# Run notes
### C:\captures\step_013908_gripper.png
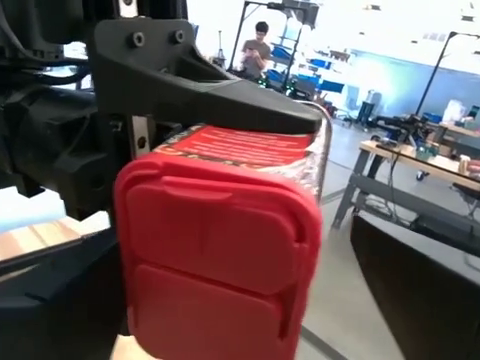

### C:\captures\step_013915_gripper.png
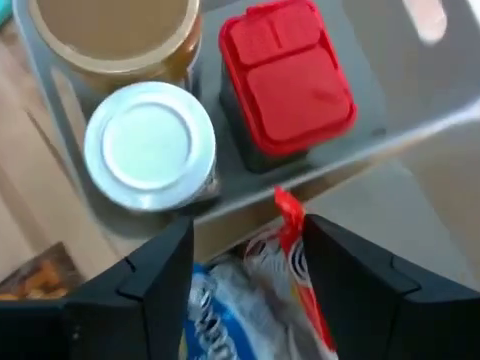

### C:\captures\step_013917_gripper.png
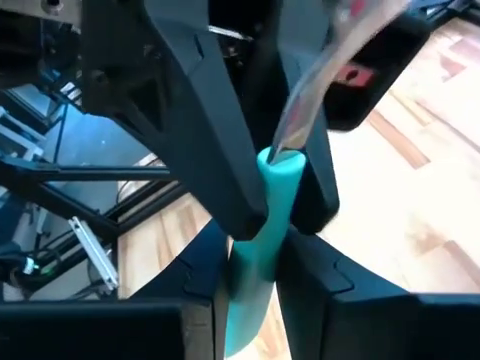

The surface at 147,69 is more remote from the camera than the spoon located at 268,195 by 2.2 cm.
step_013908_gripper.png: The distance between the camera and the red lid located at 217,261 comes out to 7.5 cm.
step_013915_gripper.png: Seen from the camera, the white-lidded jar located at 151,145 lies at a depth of 10.7 cm.
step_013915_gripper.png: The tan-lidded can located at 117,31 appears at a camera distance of 10.7 cm.
